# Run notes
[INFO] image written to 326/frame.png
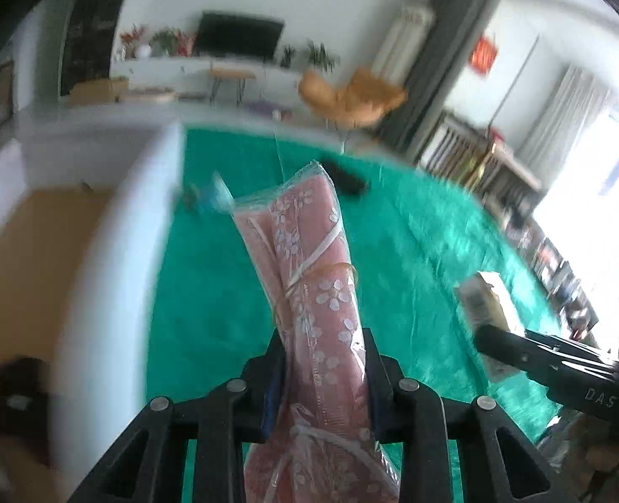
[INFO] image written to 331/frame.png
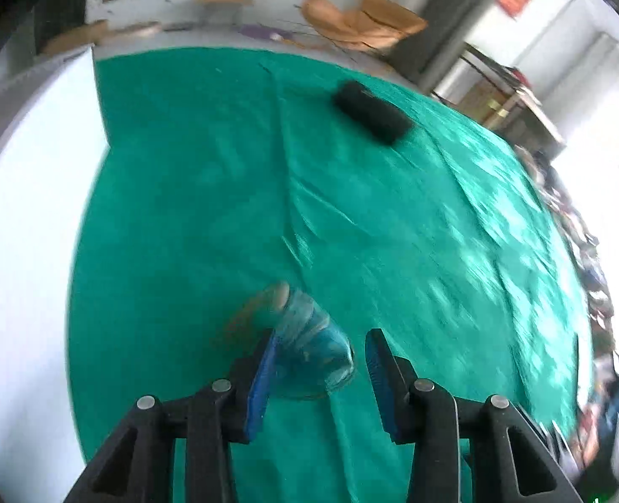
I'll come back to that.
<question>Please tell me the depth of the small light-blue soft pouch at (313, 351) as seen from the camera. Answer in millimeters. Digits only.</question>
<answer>113</answer>
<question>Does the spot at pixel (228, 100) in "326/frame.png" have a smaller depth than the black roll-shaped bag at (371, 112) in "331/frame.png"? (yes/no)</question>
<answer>No</answer>
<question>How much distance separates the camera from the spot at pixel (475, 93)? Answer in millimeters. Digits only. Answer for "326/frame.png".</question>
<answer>1811</answer>
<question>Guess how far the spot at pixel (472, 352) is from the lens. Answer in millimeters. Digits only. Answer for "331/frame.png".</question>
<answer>194</answer>
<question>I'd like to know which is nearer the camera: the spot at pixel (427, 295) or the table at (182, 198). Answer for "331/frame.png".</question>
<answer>table at (182, 198)</answer>
